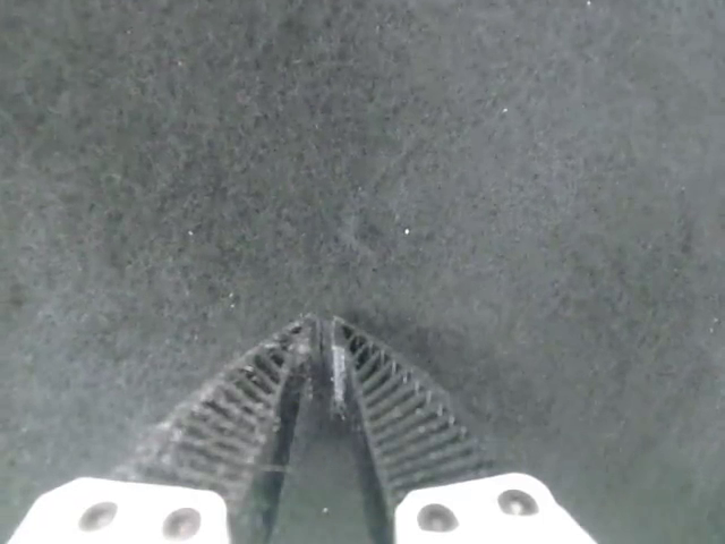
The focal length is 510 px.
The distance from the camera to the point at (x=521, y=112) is 147 mm.
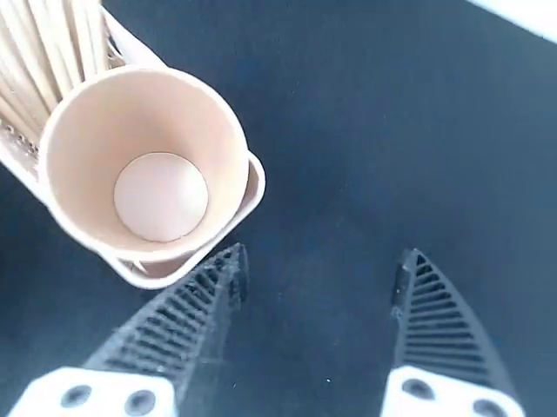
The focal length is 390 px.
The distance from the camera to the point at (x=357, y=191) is 367 mm.
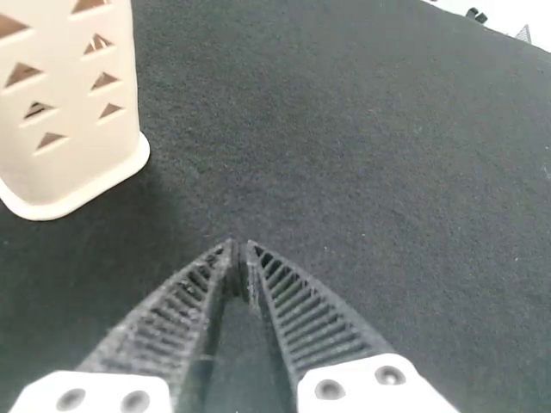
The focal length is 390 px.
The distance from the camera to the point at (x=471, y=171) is 262 mm.
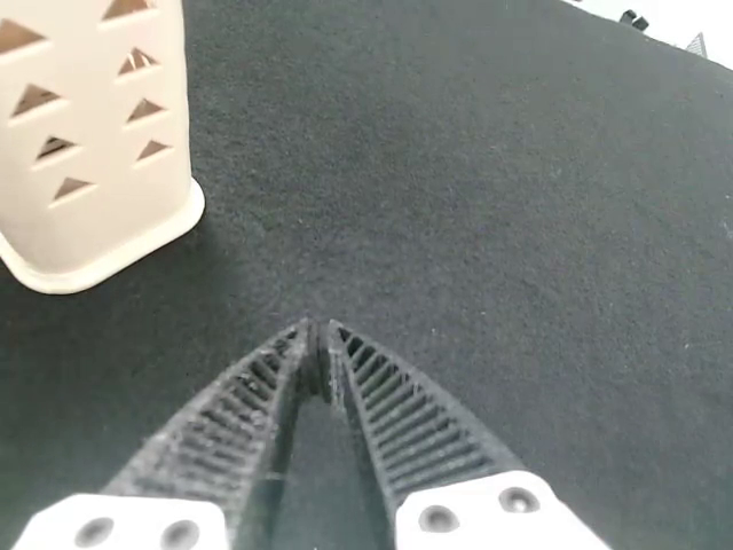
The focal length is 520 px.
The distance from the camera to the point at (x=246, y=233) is 214 mm.
